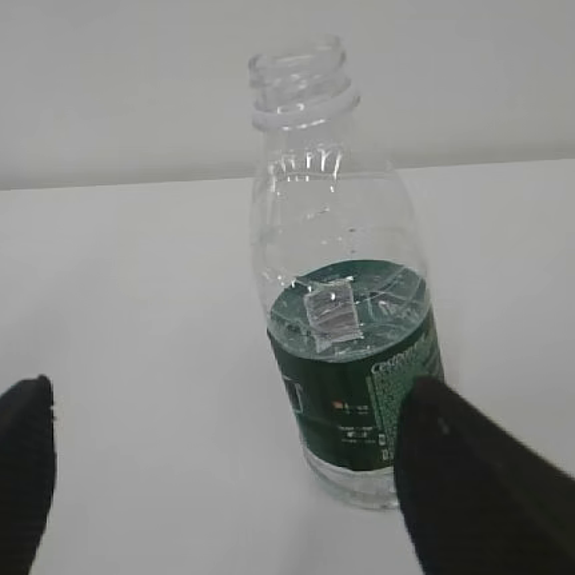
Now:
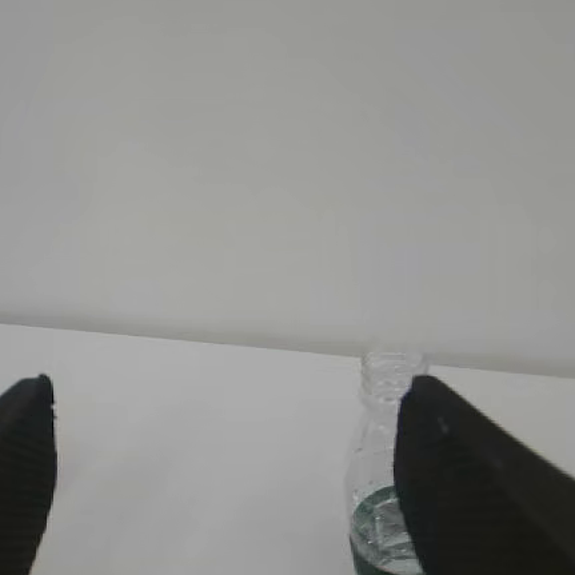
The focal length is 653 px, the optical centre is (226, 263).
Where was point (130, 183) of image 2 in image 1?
out of view
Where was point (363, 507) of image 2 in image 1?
[288, 292]
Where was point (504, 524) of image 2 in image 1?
on the gripper
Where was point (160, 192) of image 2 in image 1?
[48, 0]
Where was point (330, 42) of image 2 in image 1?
out of view
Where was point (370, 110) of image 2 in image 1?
out of view
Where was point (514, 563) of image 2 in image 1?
on the gripper
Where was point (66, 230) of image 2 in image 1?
out of view
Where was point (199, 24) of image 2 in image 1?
out of view
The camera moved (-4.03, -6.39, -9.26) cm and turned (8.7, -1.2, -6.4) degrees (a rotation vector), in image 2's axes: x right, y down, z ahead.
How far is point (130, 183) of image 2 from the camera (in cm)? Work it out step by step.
In image 1: out of view, so can't triangulate
Depth by eye ≈ 60.3 cm
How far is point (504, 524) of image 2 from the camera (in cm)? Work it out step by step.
In image 1: it moves with the camera, so can't triangulate
Depth by eye ≈ 8.3 cm
